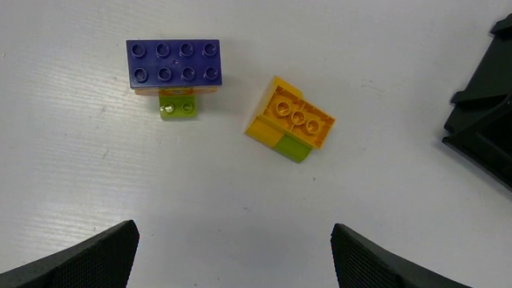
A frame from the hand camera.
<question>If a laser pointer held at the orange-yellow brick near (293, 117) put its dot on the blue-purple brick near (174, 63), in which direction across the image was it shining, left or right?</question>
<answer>left</answer>
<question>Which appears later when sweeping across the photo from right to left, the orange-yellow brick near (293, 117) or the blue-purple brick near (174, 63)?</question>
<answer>the blue-purple brick</answer>
